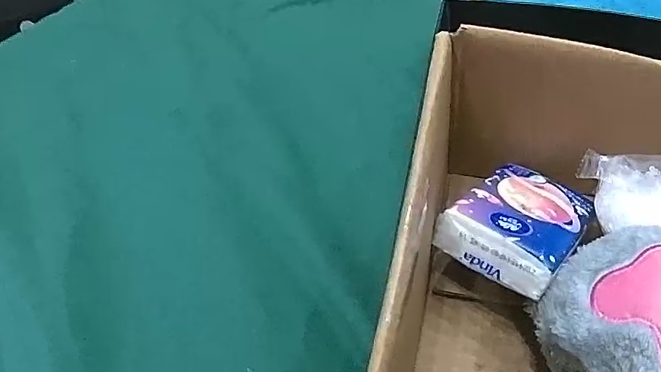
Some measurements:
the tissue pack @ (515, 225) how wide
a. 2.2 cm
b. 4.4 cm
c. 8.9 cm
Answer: b
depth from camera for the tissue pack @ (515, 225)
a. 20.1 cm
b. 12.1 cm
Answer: a
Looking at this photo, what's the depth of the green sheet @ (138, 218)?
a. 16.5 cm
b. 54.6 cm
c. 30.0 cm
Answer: c
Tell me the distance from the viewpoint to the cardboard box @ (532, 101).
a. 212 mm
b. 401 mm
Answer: a
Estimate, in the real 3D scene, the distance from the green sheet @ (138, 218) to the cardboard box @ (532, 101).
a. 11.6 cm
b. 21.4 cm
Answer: b
